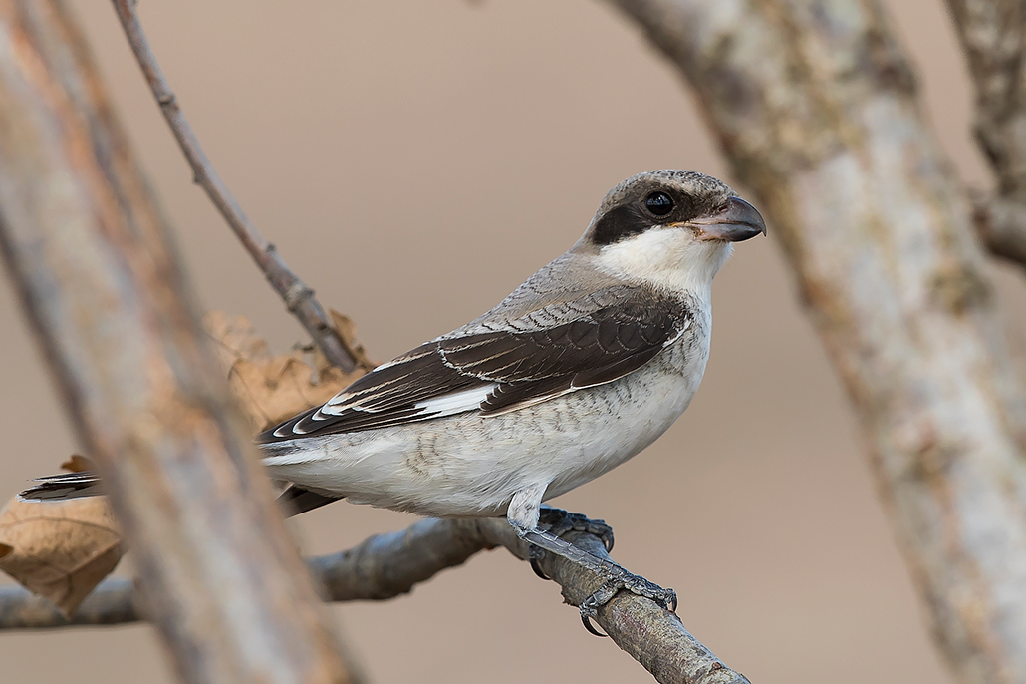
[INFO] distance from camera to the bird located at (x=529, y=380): 14.5 inches
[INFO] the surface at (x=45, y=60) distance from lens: 7.8 inches
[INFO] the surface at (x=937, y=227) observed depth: 7.5 inches
